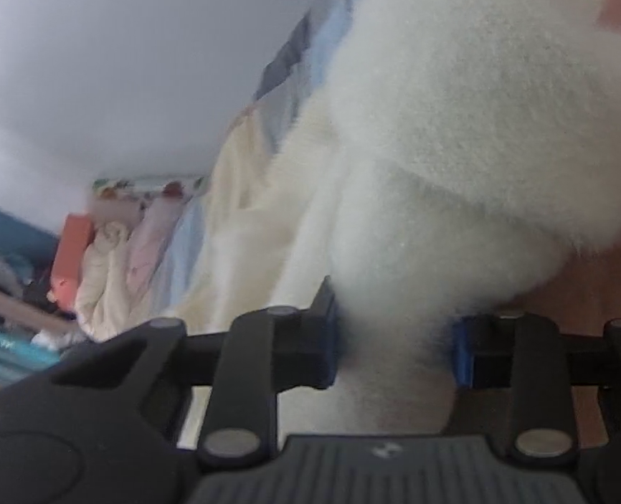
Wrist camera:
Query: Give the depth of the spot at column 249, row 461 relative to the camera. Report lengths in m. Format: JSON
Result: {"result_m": 0.06}
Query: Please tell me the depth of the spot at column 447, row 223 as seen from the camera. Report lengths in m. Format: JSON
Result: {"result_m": 0.11}
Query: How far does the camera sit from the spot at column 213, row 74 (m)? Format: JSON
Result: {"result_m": 1.85}
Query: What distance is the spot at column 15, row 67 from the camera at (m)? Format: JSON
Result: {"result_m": 1.79}
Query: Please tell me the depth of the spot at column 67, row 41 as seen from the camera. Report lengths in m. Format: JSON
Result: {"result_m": 1.72}
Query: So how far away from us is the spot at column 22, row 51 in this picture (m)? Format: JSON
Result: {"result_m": 1.74}
